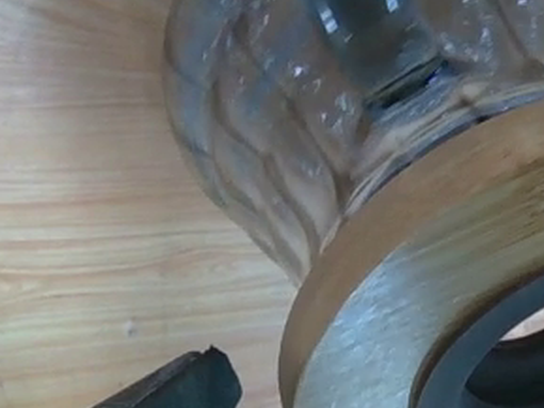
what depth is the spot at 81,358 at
Approx. 0.257 m
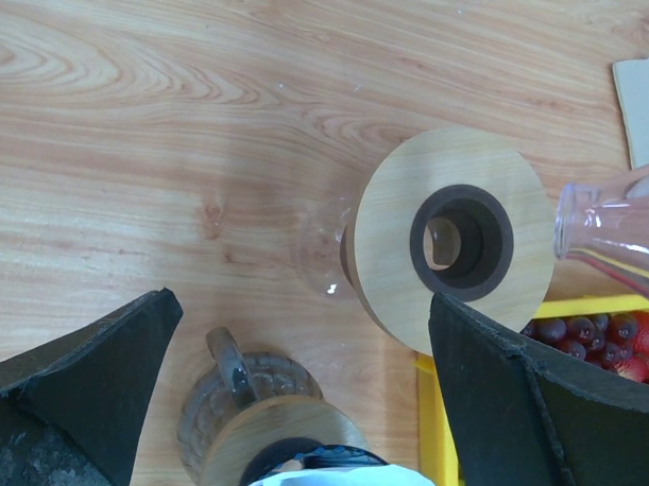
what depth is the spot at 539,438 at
Approx. 0.083 m
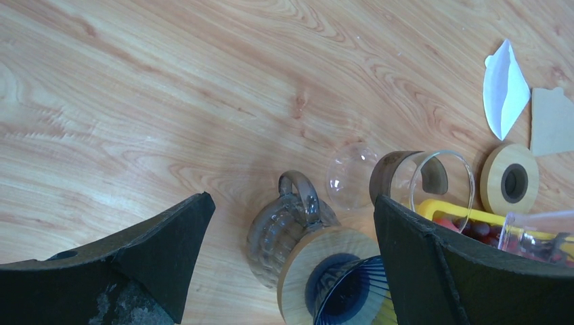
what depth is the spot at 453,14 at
Approx. 0.412 m
